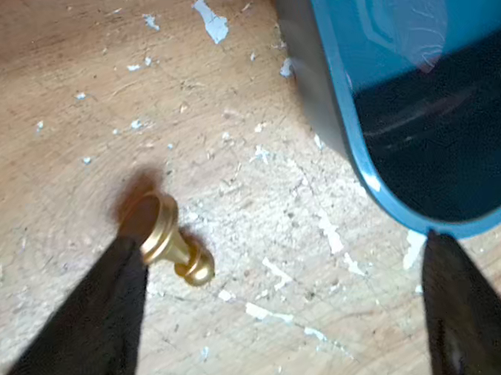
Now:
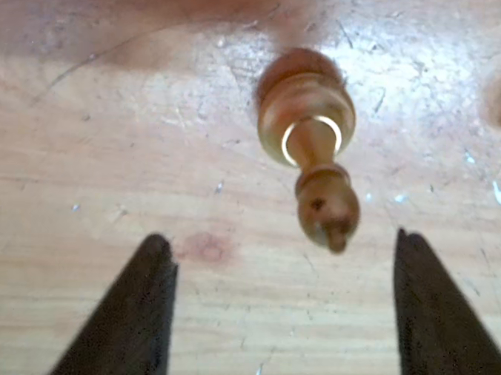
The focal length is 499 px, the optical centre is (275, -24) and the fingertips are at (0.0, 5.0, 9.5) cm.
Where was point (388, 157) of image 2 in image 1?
[34, 311]
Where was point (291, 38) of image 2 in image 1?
out of view
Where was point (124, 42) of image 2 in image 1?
out of view
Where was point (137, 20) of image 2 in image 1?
out of view
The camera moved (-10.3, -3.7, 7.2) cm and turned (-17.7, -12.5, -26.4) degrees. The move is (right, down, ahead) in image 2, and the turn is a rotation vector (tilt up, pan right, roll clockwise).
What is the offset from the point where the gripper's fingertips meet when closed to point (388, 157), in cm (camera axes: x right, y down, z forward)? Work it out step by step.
In image 1: (34, 311)
Lens distortion: small
With the camera's turn undone = (34, 311) rotated by (17.7, 12.5, 26.4) degrees = (105, 18)
Parallax in x = 105 - 388 = -283 px
Pixels from centre = 105 - 275 = -170 px
Depth = (focal length * move right - pixels from centre * move ahead) / parallax = (499 * (-10.3) - (-170) * 7.2) / (-283) = (-5139.7 - (-1224)) / (-283) = -3915.7 / (-283) = 13.8 cm
Right of the camera ~ 3.1 cm
Down from the camera ~ 4.7 cm
Offset = (right, down, depth) - fingertips = (3.1, 4.7, 13.8) - (0.0, 5.0, 9.5) = (3.1, -0.3, 4.3) cm
Between the fingers? no
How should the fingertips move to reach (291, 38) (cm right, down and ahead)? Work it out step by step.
In image 1: out of view, so can't triangulate
Estimated depth ~ 12.7 cm
Right of the camera = (x - centre x) * depth / focal length = (291 - 275) * 12.7 / 499 = 0.4 cm
Down from the camera = (y - centre y) * depth / focal length = (38 - (-24)) * 12.7 / 499 = 1.6 cm
Offset = (right, down, depth) - fingertips = (0.4, 1.6, 12.7) - (0.0, 5.0, 9.5) = (0.4, -3.4, 3.2) cm
Between the fingers? no
